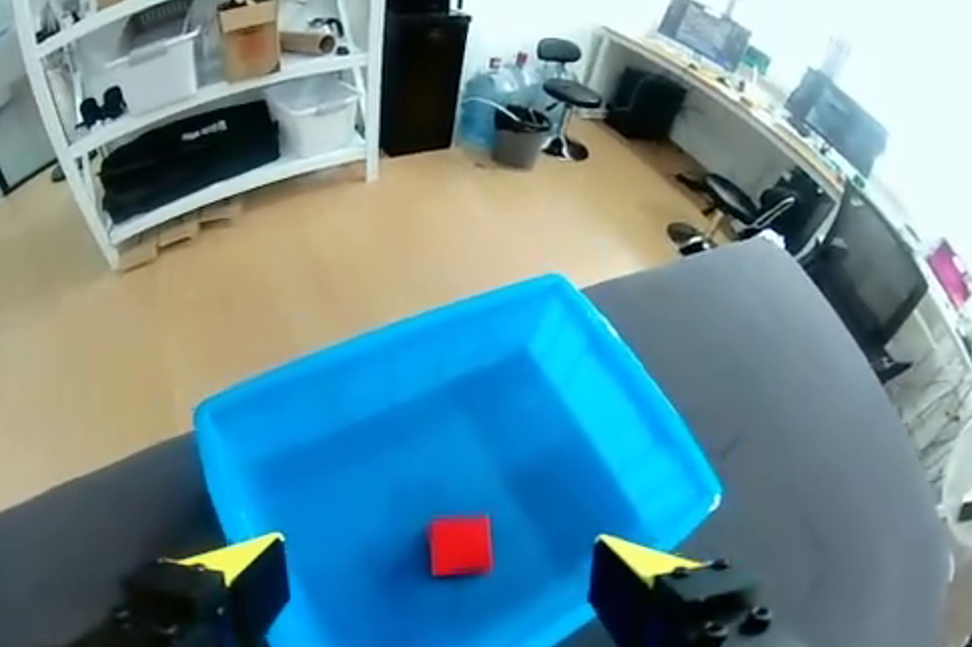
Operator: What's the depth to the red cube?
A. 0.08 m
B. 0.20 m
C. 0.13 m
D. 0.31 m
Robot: B
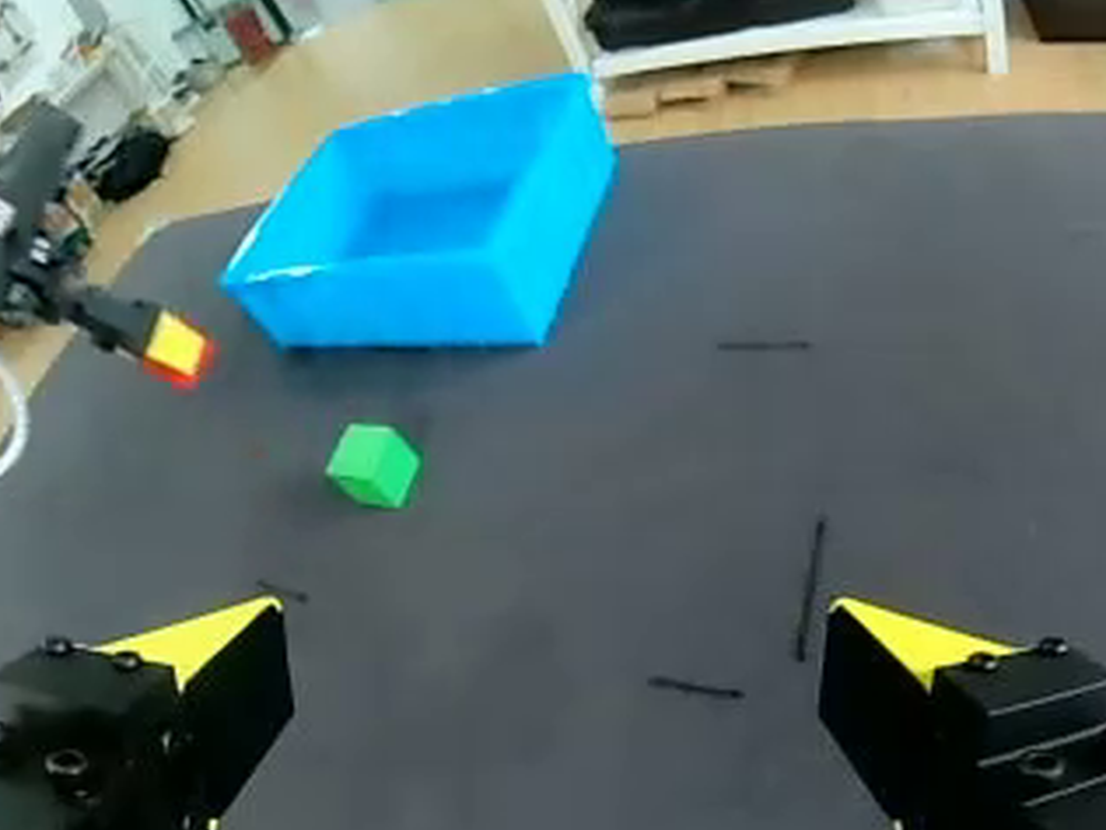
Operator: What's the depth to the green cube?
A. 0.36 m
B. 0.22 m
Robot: A
